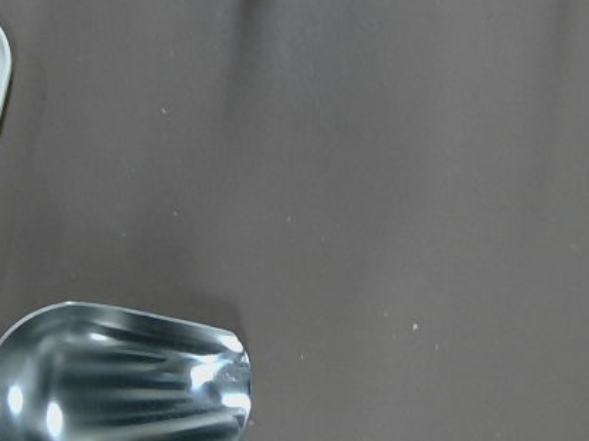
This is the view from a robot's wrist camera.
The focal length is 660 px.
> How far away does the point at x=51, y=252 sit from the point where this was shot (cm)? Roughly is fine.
That's 39 cm.
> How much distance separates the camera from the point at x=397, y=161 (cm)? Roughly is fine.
Looks like 42 cm.
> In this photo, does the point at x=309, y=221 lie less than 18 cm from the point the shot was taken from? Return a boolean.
False
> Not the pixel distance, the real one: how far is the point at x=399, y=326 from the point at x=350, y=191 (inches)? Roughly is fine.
Somewhere around 3 in.
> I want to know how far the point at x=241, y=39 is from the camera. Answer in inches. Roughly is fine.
That's 17 in.
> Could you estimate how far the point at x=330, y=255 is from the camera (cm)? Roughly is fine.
About 41 cm.
